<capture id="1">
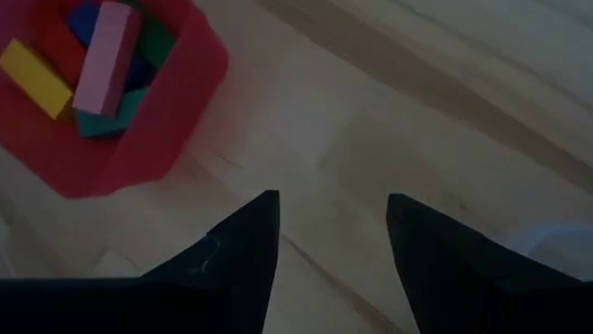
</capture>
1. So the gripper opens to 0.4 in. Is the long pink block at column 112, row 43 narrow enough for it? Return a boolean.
False
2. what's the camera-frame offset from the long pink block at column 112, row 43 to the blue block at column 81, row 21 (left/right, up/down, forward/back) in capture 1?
1.5 in to the left; 0.9 in up; 1.0 in forward.
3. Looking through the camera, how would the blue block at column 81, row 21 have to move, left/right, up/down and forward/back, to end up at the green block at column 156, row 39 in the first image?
2.4 in to the right; 0.7 in down; 0.6 in back.
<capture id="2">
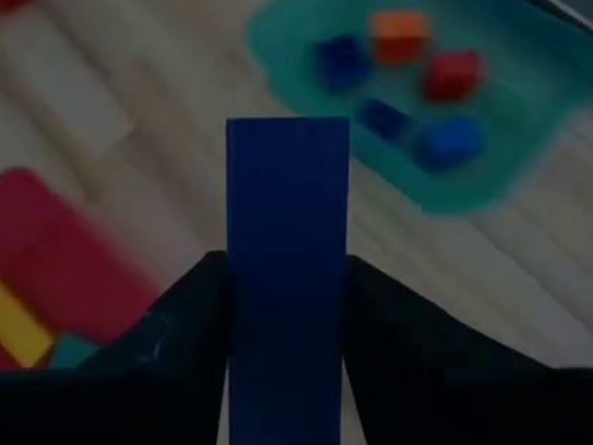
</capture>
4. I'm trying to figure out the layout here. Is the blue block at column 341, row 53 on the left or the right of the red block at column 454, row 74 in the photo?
Left.
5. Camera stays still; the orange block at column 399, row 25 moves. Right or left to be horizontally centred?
Left.
